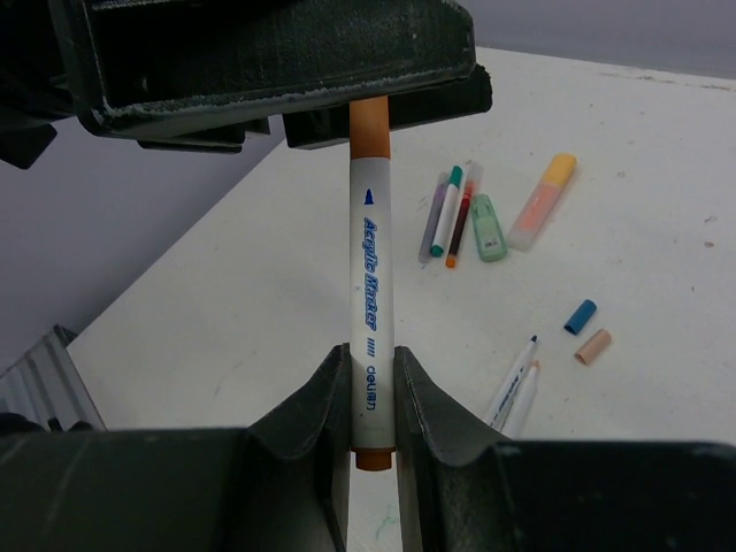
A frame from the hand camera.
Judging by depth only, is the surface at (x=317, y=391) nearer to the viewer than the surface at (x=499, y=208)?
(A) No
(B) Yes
B
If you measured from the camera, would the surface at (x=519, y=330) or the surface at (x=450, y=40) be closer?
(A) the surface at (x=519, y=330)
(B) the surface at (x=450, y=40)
B
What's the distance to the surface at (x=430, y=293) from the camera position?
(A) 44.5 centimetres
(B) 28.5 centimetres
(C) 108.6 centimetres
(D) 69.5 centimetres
A
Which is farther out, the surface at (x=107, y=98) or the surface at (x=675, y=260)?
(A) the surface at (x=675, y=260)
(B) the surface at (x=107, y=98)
A
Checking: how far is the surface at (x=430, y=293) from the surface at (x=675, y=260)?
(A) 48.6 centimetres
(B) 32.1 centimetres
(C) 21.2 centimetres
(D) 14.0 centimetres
C
